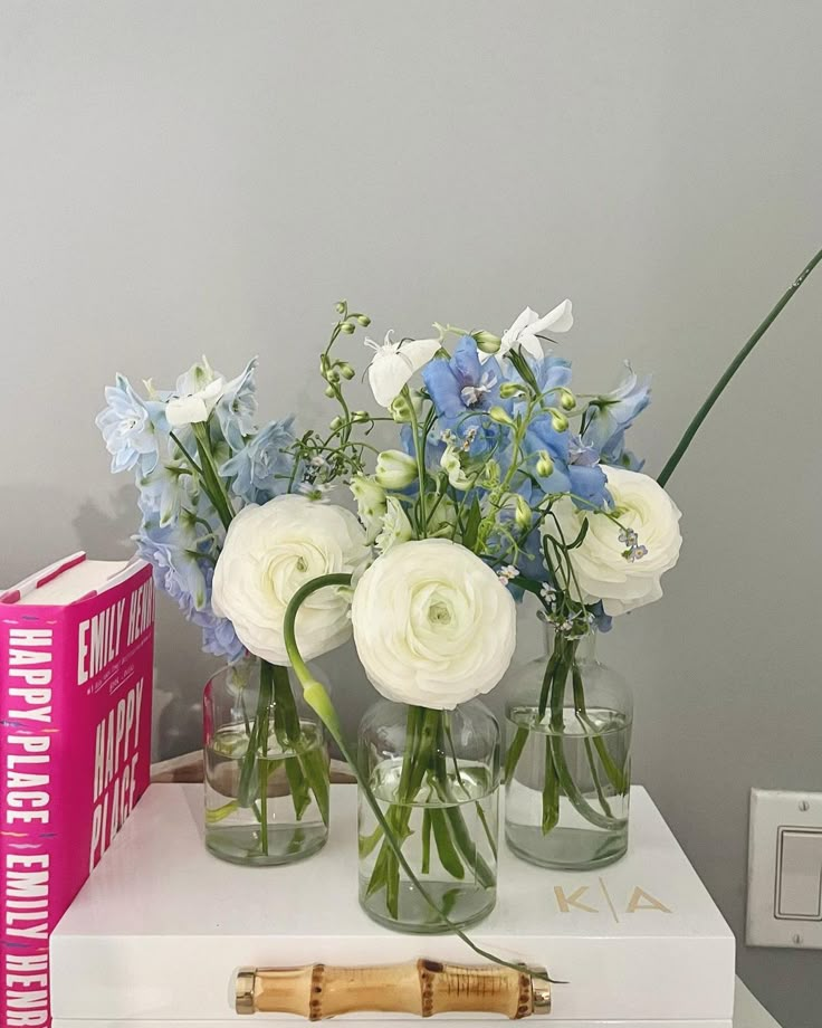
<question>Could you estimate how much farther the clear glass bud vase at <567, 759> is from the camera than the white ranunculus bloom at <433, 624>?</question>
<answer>Depth difference is 11.7 cm.</answer>
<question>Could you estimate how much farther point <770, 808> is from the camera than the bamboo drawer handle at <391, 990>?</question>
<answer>Depth difference is 27.0 cm.</answer>
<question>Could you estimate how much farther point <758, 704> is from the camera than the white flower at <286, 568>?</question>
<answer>Depth difference is 24.5 cm.</answer>
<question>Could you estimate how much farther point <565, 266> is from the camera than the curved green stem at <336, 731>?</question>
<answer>Depth difference is 30.0 cm.</answer>
